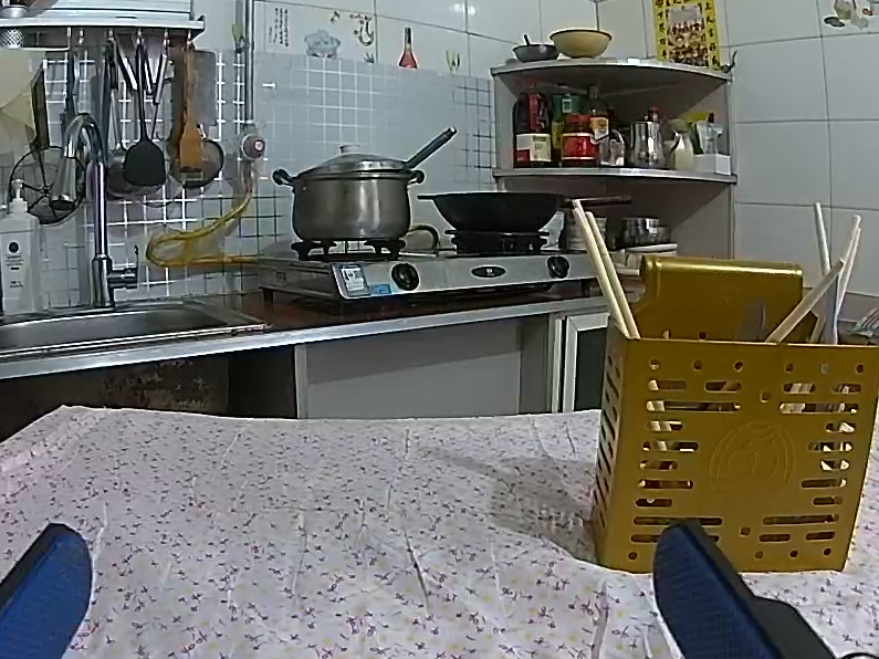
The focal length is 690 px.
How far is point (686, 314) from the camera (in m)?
0.378
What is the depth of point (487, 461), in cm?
49.6
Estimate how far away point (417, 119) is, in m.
1.849
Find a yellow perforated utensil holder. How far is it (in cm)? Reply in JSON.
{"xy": [752, 439], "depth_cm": 30.9}
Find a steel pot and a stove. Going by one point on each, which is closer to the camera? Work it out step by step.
Steel pot: pixel (353, 195), depth ≈ 132.4 cm
Stove: pixel (334, 280), depth ≈ 119.4 cm
Depths: 119.4 < 132.4
Answer: stove
